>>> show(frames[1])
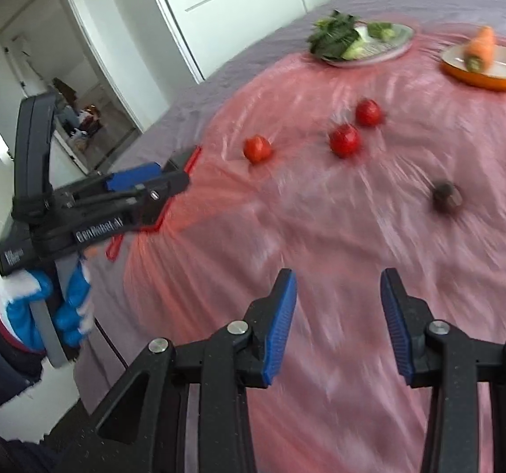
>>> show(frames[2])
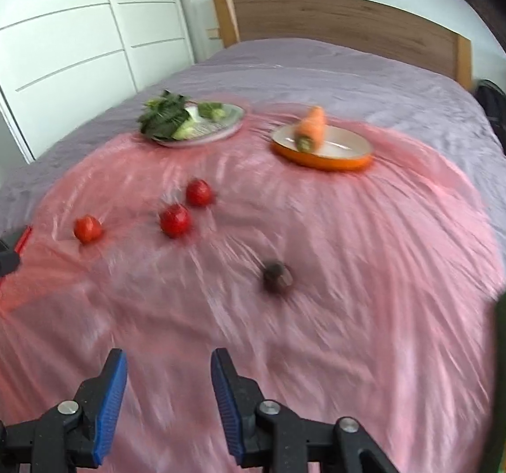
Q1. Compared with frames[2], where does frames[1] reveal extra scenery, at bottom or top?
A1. bottom

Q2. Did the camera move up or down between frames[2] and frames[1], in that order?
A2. down

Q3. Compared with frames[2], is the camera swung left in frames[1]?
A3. yes

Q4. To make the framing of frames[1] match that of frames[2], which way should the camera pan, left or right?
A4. right

